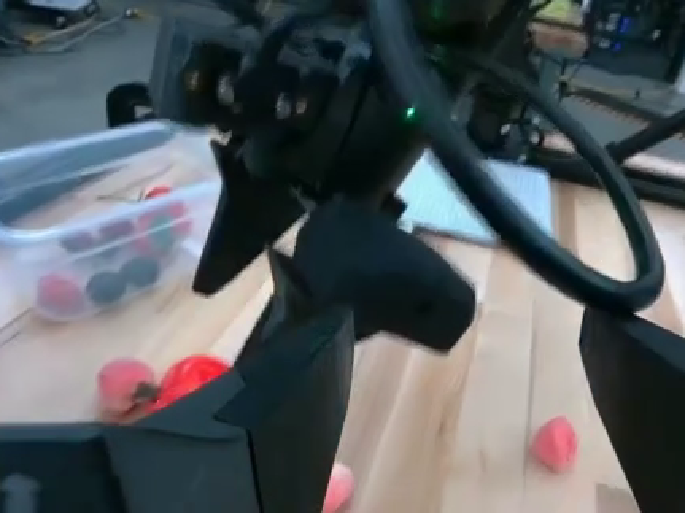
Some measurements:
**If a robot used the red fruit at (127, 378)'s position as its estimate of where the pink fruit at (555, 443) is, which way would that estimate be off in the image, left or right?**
Left.

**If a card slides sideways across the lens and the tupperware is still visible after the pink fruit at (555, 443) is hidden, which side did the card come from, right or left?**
Right.

